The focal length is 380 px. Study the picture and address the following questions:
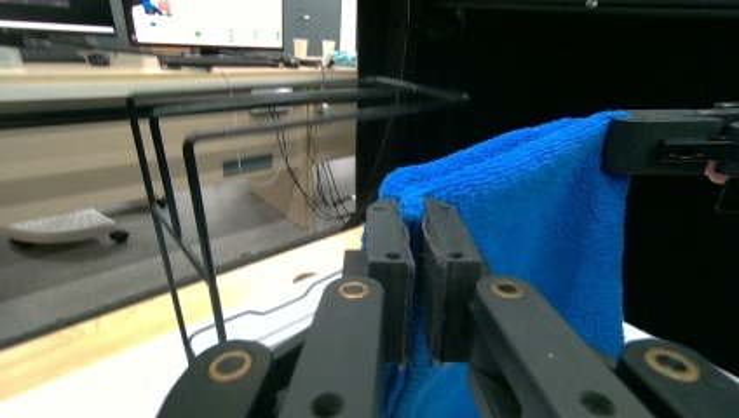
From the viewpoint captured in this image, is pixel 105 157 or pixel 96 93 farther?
pixel 105 157

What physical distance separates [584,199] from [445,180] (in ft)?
0.28

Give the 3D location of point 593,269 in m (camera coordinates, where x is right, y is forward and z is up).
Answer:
(0.106, 0.179, -0.028)

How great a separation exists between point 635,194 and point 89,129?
5.215 ft

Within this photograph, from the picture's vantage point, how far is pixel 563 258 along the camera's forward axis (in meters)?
0.18

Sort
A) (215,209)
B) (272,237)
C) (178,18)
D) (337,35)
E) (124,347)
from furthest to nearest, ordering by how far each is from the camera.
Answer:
(337,35)
(215,209)
(272,237)
(178,18)
(124,347)

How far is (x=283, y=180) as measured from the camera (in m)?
1.82

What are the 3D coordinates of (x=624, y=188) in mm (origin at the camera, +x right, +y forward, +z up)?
(117, 172, 9)

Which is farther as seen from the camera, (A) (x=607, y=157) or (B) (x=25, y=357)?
(B) (x=25, y=357)

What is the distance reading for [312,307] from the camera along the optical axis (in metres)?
0.45

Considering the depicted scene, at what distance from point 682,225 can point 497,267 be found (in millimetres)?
1089

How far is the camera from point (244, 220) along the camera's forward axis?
1871 mm

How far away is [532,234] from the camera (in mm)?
165

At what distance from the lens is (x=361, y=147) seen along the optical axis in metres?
1.54

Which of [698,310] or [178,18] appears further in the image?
[178,18]

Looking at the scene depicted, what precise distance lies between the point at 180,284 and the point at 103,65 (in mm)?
781

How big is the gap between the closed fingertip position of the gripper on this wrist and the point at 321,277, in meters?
0.41

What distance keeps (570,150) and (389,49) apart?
1359 mm

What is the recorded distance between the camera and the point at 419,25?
4.439 ft

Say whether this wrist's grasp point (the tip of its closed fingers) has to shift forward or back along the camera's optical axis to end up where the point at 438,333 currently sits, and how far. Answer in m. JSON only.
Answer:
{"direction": "back", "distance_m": 0.033}

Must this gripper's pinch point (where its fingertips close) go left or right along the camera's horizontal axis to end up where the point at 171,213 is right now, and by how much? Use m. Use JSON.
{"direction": "left", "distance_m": 0.124}

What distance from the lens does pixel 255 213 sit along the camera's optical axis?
194.0 cm

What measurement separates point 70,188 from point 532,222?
141.8 cm

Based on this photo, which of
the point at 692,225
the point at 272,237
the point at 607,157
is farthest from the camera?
the point at 272,237

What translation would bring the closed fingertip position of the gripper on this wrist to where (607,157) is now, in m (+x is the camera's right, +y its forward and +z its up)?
(0.094, 0.051, 0.030)

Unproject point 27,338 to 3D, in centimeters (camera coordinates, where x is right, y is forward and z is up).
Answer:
(-103.3, 113.2, -39.0)

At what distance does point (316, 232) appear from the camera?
6.071 ft
